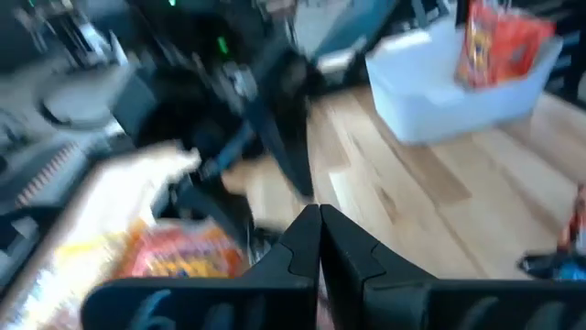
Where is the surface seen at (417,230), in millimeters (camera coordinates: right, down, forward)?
(120, 62, 290)

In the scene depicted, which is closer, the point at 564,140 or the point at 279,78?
the point at 279,78

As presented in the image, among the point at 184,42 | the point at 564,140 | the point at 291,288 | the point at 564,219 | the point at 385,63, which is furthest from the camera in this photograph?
the point at 385,63

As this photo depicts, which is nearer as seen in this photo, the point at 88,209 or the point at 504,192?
the point at 504,192

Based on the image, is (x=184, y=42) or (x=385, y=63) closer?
(x=184, y=42)

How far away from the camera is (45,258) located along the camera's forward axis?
0.40 metres

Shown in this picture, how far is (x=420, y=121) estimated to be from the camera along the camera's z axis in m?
0.36

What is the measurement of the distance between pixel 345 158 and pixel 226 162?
20.4cm

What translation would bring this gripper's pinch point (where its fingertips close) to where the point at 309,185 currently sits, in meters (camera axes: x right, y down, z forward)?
(0.000, -0.007, 0.087)

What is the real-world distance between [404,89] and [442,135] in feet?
0.40

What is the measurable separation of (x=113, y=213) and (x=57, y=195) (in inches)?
4.70

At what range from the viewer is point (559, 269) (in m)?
0.20

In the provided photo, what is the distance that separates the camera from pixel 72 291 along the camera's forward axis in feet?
1.11

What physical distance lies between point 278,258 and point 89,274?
0.39 metres

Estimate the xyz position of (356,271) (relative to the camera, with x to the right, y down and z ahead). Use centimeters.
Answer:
(1.3, 2.2, 6.3)

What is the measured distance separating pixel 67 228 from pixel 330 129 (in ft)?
1.39

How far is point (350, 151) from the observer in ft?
1.35

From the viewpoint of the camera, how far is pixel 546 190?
0.29 metres

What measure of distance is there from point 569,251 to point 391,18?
414 millimetres

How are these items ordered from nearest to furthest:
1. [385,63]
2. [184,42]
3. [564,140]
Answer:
[184,42]
[564,140]
[385,63]

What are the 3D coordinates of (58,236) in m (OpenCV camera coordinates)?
(-0.345, 0.101, 0.428)

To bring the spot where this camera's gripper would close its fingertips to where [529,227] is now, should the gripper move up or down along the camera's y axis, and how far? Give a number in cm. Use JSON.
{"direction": "down", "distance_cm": 3.5}

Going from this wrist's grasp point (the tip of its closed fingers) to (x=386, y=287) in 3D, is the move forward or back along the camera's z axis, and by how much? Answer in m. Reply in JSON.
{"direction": "back", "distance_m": 0.058}

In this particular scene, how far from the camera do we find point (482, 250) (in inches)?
10.17

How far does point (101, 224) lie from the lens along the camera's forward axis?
1.394 ft

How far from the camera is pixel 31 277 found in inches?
14.73

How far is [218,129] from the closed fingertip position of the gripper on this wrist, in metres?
0.15
